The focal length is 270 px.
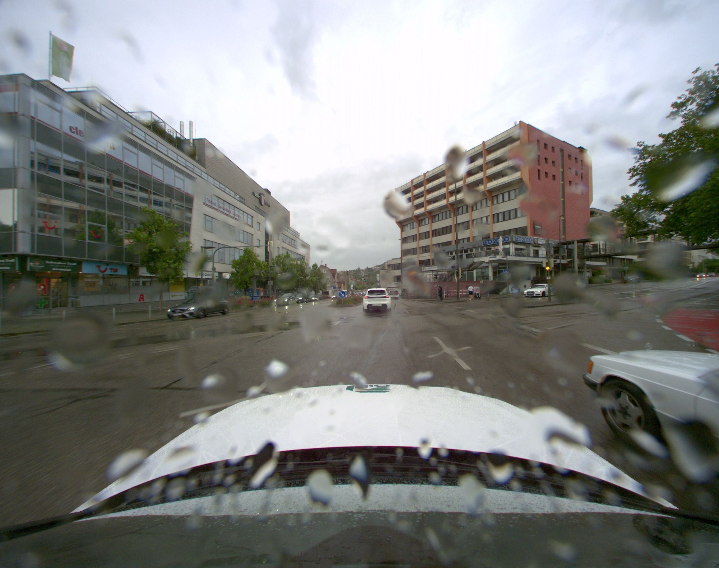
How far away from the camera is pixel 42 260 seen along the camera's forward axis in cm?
1914

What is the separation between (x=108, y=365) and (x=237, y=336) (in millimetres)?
3310

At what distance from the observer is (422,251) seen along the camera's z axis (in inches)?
2926

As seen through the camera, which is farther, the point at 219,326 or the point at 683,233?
the point at 683,233

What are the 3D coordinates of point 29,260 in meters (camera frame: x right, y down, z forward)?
(-23.06, -1.52, 18.51)

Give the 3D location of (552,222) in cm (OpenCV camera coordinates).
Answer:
(3632, -1139, 5184)

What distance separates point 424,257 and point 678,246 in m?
44.3

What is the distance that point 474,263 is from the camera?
4495 cm

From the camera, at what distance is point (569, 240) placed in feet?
166

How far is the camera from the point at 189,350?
6.87 meters

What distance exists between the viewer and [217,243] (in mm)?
40928

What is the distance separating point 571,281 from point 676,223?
98.2ft

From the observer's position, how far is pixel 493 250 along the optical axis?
51.1 meters

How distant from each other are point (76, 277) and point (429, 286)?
4565cm

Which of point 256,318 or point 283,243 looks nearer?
point 256,318

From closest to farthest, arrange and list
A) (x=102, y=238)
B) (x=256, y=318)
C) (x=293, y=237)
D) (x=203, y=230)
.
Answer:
(x=256, y=318) < (x=102, y=238) < (x=203, y=230) < (x=293, y=237)

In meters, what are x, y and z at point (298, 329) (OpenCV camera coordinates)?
(-2.44, 1.72, 10.00)

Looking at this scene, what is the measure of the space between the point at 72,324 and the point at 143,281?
17055 mm

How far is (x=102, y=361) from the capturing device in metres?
6.06

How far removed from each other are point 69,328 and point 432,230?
66.9 m

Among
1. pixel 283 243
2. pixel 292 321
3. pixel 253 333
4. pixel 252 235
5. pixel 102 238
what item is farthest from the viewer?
pixel 283 243

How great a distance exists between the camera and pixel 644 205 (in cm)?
1889

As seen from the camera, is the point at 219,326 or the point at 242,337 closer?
the point at 242,337
